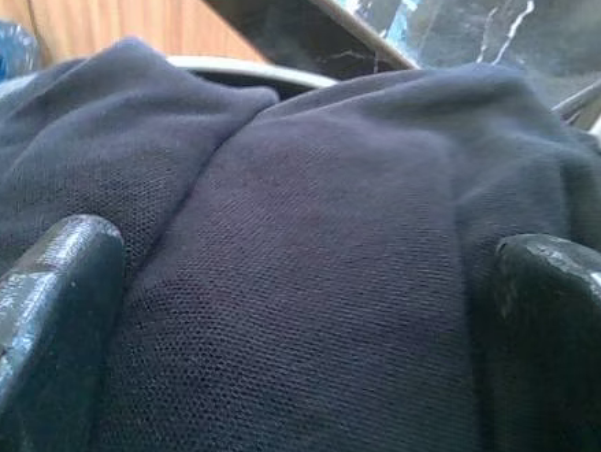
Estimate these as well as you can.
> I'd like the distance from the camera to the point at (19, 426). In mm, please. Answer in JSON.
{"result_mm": 60}
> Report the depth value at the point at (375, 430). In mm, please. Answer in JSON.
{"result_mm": 89}
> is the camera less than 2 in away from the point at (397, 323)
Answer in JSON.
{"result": false}
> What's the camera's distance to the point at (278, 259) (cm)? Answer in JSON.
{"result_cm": 10.6}
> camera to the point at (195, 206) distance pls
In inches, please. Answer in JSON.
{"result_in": 4.7}
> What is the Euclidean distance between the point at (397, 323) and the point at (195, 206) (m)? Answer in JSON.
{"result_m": 0.048}
